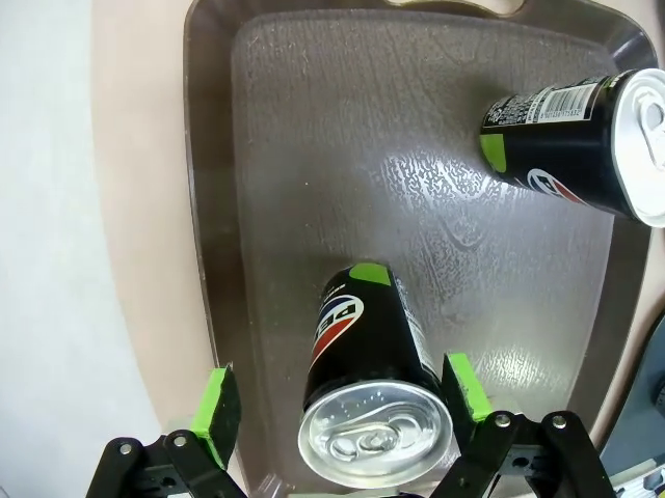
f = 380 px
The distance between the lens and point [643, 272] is 19.3 cm.
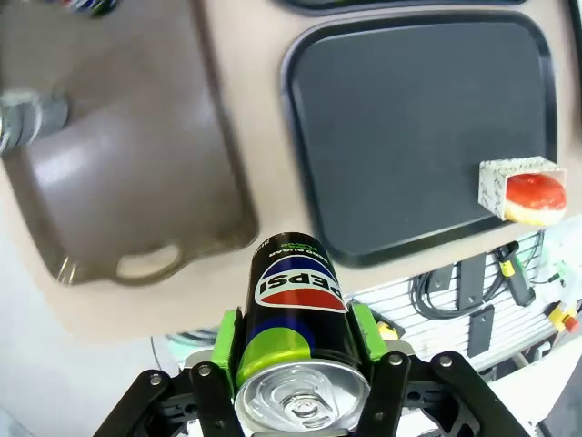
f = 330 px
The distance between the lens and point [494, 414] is 7.3 cm.
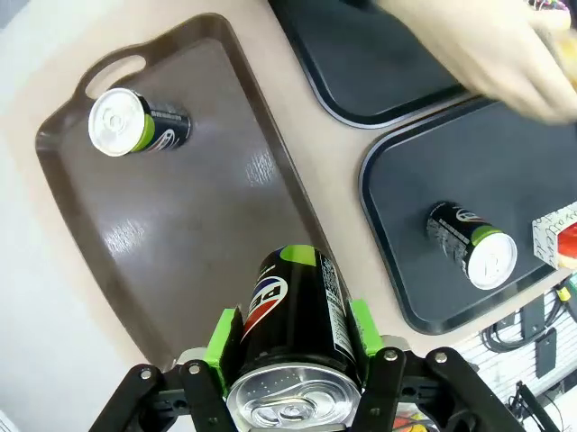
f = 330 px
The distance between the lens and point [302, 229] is 35.6 cm.
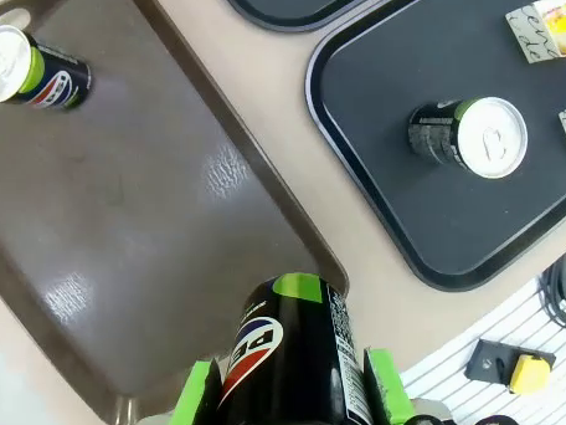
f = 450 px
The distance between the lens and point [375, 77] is 36.9 cm.
